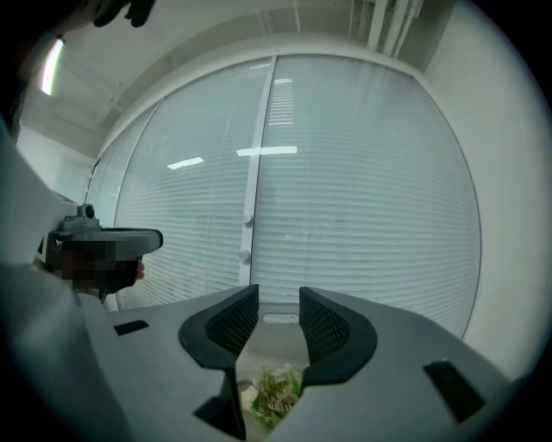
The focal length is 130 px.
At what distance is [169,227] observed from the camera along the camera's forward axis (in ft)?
1.447

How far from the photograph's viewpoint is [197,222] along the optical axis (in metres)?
0.420

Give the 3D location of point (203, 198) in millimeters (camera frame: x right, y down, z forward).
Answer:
(-265, -77, 430)

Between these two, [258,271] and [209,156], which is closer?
[258,271]

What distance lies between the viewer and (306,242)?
1.121 ft

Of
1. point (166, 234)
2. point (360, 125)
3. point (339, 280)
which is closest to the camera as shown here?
point (339, 280)

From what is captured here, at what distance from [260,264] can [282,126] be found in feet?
1.562

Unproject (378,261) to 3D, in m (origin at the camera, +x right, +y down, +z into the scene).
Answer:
(0.276, 0.111, 0.294)

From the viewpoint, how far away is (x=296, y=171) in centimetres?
38.0

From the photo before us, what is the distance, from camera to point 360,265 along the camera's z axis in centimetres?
30.3

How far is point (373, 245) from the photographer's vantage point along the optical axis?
30.4 centimetres

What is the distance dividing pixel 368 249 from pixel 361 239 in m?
0.035

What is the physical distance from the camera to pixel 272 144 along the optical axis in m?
0.409

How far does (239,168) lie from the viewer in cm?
42.2

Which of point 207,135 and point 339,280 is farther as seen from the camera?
point 207,135

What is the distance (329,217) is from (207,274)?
420 millimetres

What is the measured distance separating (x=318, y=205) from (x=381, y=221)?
0.617 ft

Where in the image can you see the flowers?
[272, 393]
